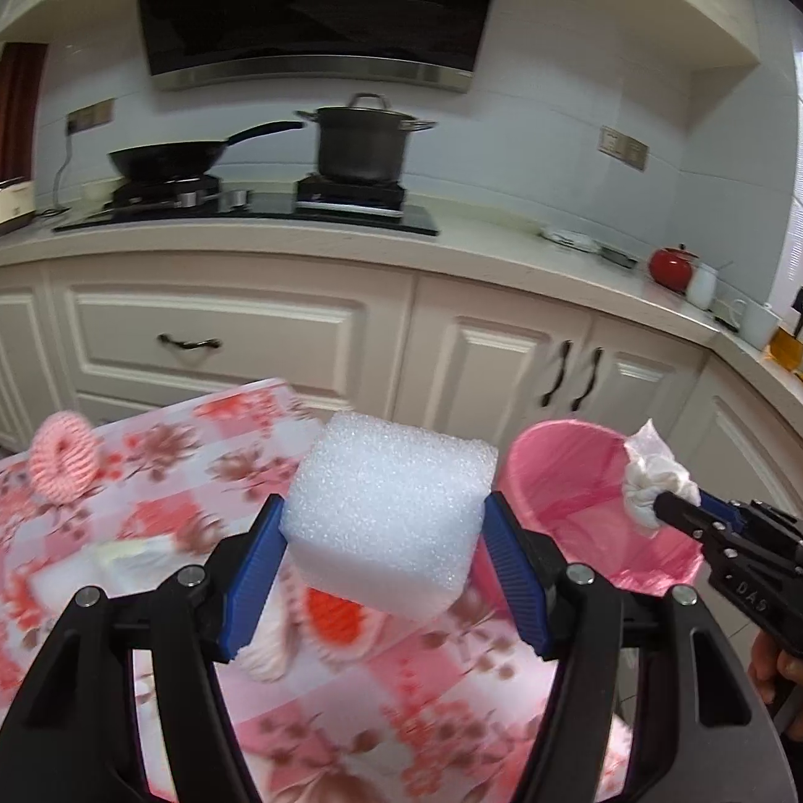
With respect to the white foam block near (382, 517), the pink bag near (561, 475) is positioned to the right in the frame.
To place the knotted white plastic bag near (653, 472) at the white foam block near (382, 517), the robot would have to move it horizontally to the left in the image.
Relative to the knotted white plastic bag near (653, 472), the white foam block near (382, 517) in camera depth is closer.
